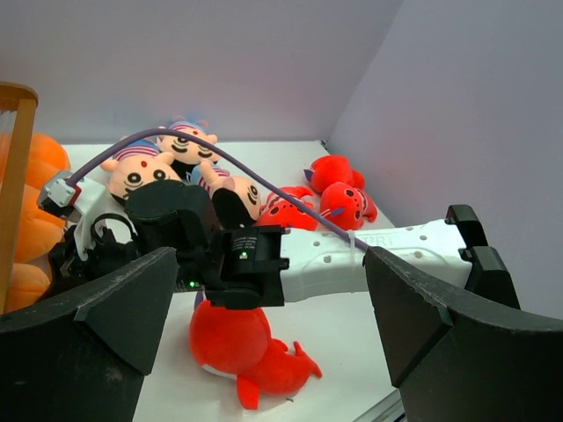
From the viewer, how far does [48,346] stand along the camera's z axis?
7.0cm

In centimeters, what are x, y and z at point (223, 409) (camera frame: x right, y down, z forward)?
(-8.4, 26.5, 46.8)

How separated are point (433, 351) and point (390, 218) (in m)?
0.97

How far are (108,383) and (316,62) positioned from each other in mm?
914

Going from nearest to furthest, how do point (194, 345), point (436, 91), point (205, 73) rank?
point (194, 345) < point (205, 73) < point (436, 91)

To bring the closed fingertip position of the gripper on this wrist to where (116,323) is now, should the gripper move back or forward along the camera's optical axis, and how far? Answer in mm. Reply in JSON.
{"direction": "back", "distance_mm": 52}

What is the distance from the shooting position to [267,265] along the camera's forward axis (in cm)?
32.5

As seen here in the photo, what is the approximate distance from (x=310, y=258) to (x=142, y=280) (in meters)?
0.23

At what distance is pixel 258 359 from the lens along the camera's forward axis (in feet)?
1.52

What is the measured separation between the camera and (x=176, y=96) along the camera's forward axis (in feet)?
2.47

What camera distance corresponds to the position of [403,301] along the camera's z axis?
107 mm

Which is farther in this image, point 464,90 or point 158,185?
point 464,90

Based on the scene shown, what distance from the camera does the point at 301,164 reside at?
984 mm

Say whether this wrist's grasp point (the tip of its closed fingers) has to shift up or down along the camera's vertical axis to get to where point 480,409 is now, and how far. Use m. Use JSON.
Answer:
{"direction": "down", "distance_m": 0.023}

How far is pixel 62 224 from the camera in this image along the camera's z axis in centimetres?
47.8

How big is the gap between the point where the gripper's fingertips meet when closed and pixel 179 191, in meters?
0.19

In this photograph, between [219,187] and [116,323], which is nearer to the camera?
[116,323]

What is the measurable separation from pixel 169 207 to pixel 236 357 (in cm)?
24.9

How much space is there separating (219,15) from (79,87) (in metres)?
0.30

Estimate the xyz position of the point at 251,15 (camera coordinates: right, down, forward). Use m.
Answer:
(-0.067, -0.411, 0.700)

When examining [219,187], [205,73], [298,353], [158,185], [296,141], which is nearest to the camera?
[158,185]

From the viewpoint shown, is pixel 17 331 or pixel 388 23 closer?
pixel 17 331

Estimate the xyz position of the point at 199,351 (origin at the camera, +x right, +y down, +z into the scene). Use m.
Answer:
(-0.111, 0.177, 0.449)

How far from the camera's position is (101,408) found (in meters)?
0.09

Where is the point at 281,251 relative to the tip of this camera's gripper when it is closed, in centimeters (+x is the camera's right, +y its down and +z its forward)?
(0.3, 1.8, 19.0)

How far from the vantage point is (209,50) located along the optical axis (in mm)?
713

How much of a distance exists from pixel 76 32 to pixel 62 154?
20.7cm
